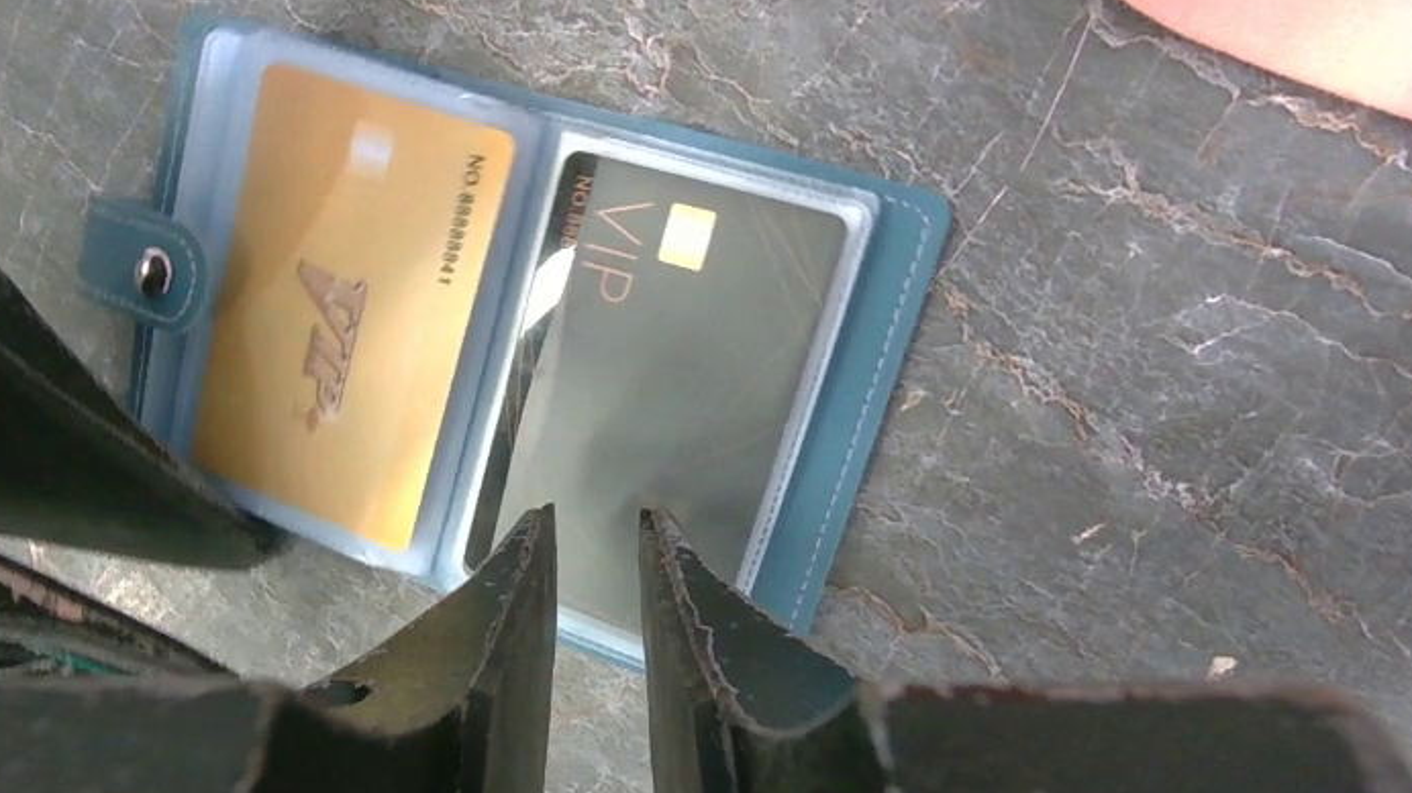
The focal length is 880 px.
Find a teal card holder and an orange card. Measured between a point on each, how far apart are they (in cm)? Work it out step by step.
Teal card holder: pixel (888, 323), depth ~ 16.1 cm
Orange card: pixel (337, 323), depth ~ 17.4 cm
Gap across the image ~ 10.5 cm
Depth gap = 17.4 - 16.1 = 1.3 cm
Distance = sqrt(gap across the image**2 + depth gap**2) = sqrt(10.5**2 + 1.3**2) = 10.6 cm
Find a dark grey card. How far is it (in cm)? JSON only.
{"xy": [684, 384], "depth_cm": 16.8}
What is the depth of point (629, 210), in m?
0.166
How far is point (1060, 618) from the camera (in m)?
0.162
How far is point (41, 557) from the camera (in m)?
0.219
